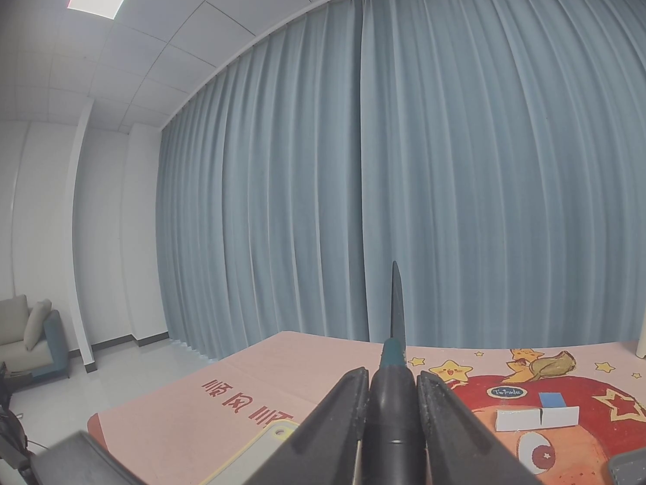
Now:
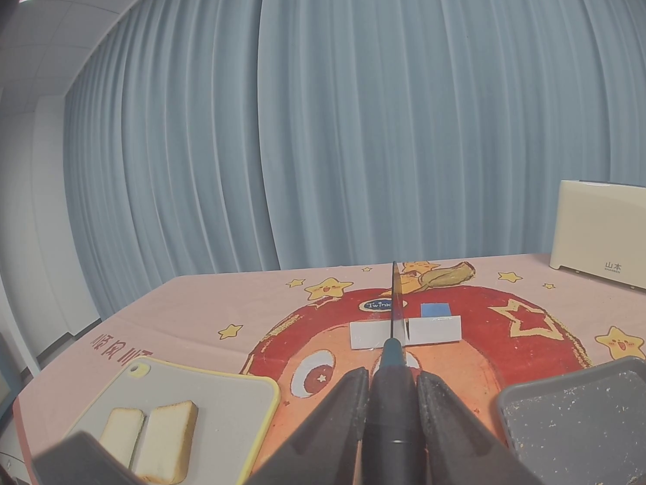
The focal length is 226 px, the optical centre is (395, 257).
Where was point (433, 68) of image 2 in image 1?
[520, 153]
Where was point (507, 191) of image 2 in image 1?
[590, 270]
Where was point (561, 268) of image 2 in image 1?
[645, 357]
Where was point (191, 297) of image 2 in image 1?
[312, 361]
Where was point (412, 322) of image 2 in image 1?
[544, 412]
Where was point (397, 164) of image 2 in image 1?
[487, 243]
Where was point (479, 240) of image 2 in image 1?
[561, 316]
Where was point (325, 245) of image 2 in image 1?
[416, 315]
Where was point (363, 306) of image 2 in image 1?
[490, 392]
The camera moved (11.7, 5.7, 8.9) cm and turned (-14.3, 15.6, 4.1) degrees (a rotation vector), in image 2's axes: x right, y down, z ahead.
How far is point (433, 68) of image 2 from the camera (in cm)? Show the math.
In image 1: (520, 153)
Lens distortion: too large to triangulate
Depth ≈ 71.7 cm
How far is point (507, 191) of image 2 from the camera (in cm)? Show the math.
In image 1: (590, 270)
Lens distortion: too large to triangulate
Depth ≈ 84.2 cm
